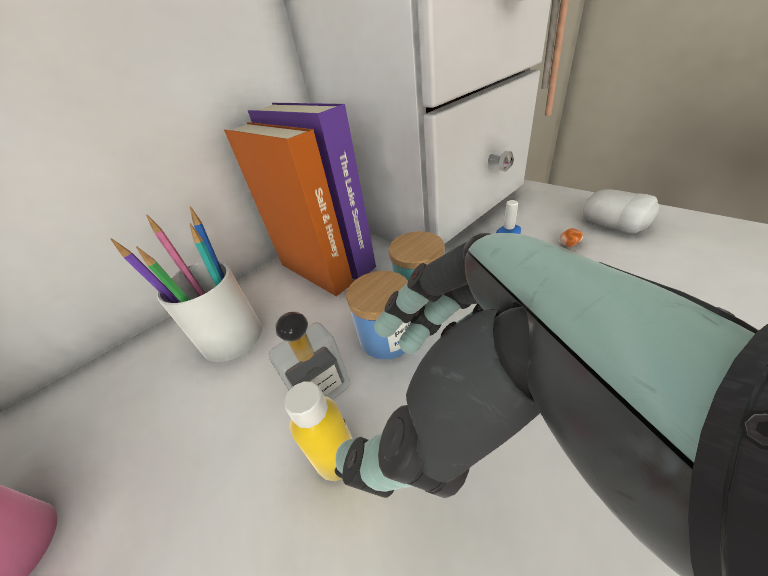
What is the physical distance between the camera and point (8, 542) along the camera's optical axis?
21.8cm

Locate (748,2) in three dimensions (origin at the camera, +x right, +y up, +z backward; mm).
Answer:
(864, 677, -748)

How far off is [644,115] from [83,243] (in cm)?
139.3

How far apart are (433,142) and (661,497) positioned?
359mm

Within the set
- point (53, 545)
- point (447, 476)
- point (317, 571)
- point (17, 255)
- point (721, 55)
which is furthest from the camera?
point (721, 55)

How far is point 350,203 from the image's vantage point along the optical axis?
0.373m

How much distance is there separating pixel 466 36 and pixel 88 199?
42.5 cm

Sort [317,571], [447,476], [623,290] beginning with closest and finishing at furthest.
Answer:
[623,290] < [447,476] < [317,571]

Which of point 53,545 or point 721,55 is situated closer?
point 53,545

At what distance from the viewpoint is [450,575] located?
19.7cm

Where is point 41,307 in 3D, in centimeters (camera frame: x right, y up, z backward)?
(-36.7, -2.1, -33.9)

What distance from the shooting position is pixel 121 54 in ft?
1.011

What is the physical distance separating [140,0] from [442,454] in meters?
0.462

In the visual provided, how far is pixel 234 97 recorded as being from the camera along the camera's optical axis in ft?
1.274

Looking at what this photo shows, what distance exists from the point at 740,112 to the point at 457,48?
1.054 meters

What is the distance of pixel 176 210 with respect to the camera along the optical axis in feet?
1.284

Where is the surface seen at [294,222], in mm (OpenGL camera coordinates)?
(-107, 79, -379)

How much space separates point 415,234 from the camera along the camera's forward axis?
1.233ft

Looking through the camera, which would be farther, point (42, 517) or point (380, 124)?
point (380, 124)

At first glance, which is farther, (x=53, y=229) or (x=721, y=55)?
(x=721, y=55)

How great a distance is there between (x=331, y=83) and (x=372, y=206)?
0.166 m

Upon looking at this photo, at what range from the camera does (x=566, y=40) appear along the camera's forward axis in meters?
0.956

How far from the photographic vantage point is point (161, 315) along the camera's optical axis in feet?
1.399
